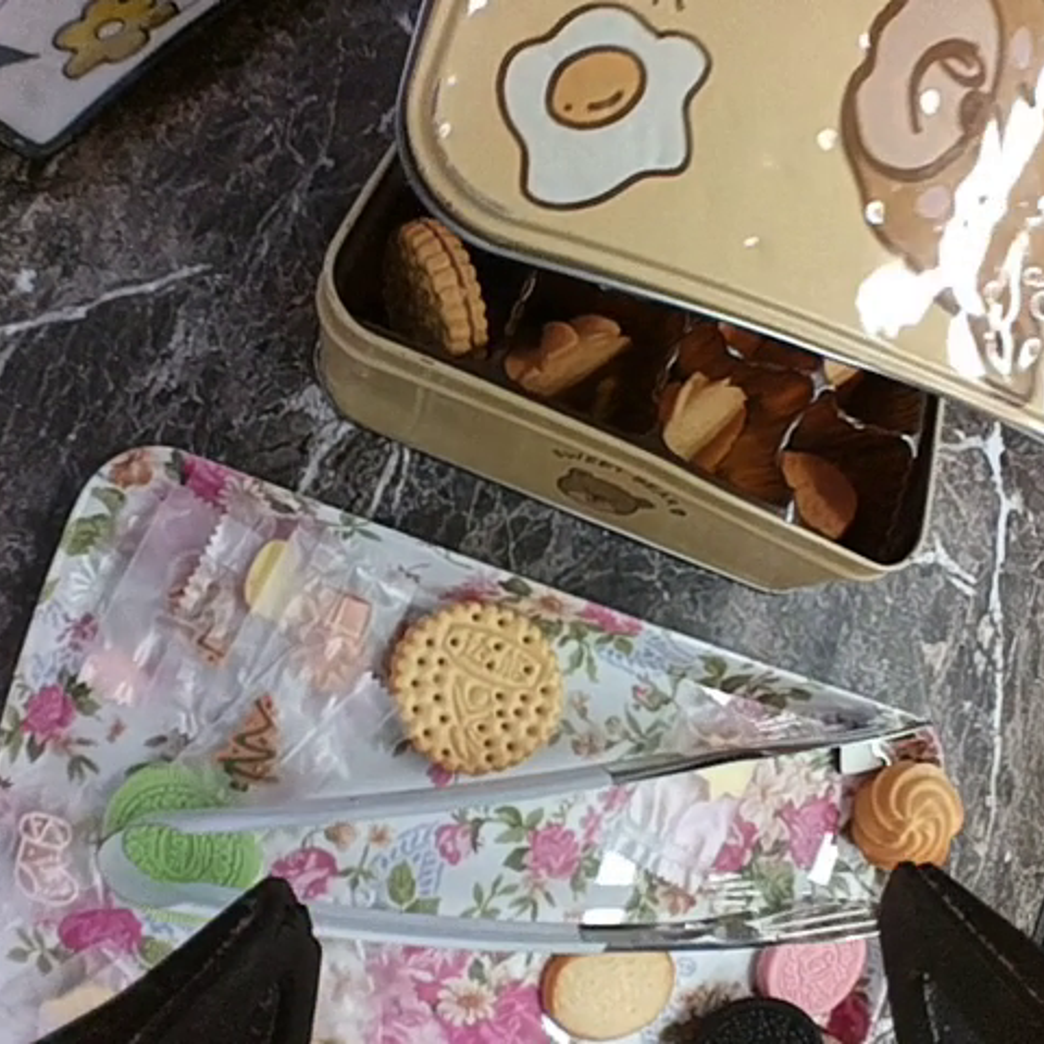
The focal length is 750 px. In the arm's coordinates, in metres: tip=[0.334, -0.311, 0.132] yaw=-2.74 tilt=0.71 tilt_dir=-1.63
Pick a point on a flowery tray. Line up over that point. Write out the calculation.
Flowery tray: pixel (523, 860)
Spot straight below the gripper: (456, 800)
Error right in the image ≈ 0.020 m
Error up in the image ≈ -0.019 m
Image right, in the arm's axes = (cos(yaw), sin(yaw)) = (cos(-2.74), sin(-2.74)) = (-0.920, -0.391)
Image up, in the arm's axes = (-sin(yaw), cos(yaw)) = (0.391, -0.920)
Move = error right × image right + error up × image up = 0.020 × (-0.920, -0.391) + (-0.019) × (0.391, -0.920) = (-0.026, 0.010) m
New position = tip + move = (0.334, -0.311) + (-0.026, 0.010) = (0.308, -0.301) m
Distance to move = √((-0.026)² + 0.010²) = 0.028 m
Lined up already (within 0.02 m)? 0.028 ≥ 0.02, so no
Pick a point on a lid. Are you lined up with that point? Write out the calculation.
Lid: pixel (958, 196)
Spot straight below the gripper: (456, 800)
Error right in the image ≈ 0.058 m
Error up in the image ≈ 0.111 m
Image right, in the arm's axes = (cos(yaw), sin(yaw)) = (cos(-2.74), sin(-2.74)) = (-0.920, -0.391)
Image up, in the arm's axes = (-sin(yaw), cos(yaw)) = (0.391, -0.920)
Move = error right × image right + error up × image up = 0.058 × (-0.920, -0.391) + 0.111 × (0.391, -0.920) = (-0.010, -0.125) m
New position = tip + move = (0.334, -0.311) + (-0.010, -0.125) = (0.324, -0.436) m
Distance to move = √((-0.010)² + (-0.125)²) = 0.125 m
Lined up (within 0.02 m)? 0.125 ≥ 0.02, so no
